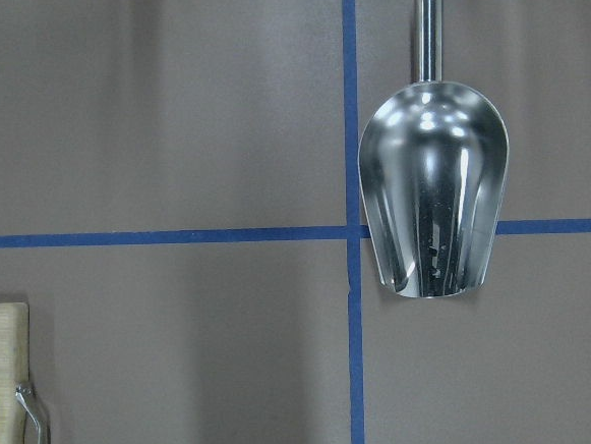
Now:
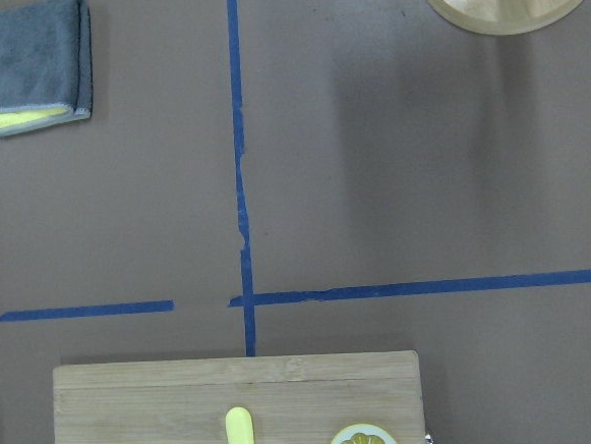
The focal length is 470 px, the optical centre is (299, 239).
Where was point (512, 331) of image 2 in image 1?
[115, 287]
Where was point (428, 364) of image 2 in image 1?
[38, 316]
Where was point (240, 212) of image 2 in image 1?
out of view
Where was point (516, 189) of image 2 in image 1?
[133, 146]
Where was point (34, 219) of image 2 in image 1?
out of view
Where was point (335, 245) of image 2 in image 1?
out of view
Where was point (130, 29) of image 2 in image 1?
out of view
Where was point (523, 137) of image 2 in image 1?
[145, 94]
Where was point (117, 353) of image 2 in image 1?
out of view
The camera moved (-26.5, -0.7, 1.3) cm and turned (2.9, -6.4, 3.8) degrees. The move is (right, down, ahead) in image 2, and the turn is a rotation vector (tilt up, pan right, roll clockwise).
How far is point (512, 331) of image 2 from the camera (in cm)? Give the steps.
In image 1: (115, 287)
Lens distortion: small
With the camera's turn undone = (115, 287) rotated by (-2.9, 6.4, -3.8) degrees = (176, 319)
Parallax in x = 176 − 512 = -336 px
Pixels from centre = 176 − 299 = -123 px
Depth = (focal length × move right − pixels from centre × move ahead) ÷ parallax = (470 × (-26.5) − (-123) × 1.3) ÷ (-336) = (-12455 − (-159.9)) ÷ (-336) = -12295.1 ÷ (-336) = 36.6 cm
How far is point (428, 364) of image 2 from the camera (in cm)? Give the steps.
In image 1: (38, 316)
Lens distortion: small
With the camera's turn undone = (38, 316) rotated by (-2.9, 6.4, -3.8) degrees = (107, 351)
Parallax in x = 107 − 428 = -321 px
Pixels from centre = 107 − 299 = -192 px
Depth = (focal length × move right − pixels from centre × move ahead) ÷ parallax = (470 × (-26.5) − (-192) × 1.3) ÷ (-321) = (-12455 − (-249.6)) ÷ (-321) = -12205.4 ÷ (-321) = 38.0 cm
